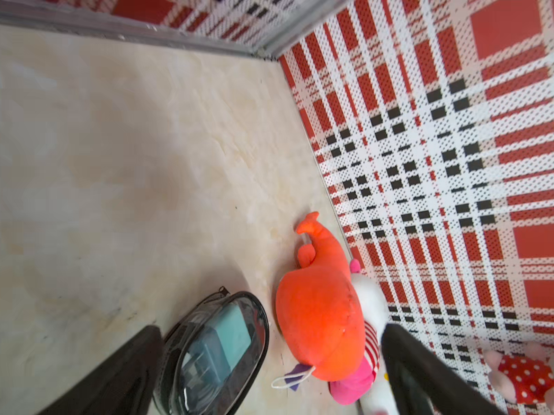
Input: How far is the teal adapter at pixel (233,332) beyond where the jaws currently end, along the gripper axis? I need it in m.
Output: 0.072 metres forward.
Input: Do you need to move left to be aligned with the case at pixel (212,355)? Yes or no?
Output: yes
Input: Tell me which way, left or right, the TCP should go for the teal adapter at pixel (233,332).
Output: For the teal adapter at pixel (233,332), it's left.
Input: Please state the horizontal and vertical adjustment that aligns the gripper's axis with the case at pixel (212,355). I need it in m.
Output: To center the case at pixel (212,355) on the tool axis, the gripper moves 0.045 metres left and 0.092 metres down.
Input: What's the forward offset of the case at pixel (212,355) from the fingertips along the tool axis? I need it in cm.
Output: The case at pixel (212,355): 5.1 centimetres.
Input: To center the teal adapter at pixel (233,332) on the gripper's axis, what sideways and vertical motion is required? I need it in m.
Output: The gripper should go 0.032 metres left and 0.096 metres down.
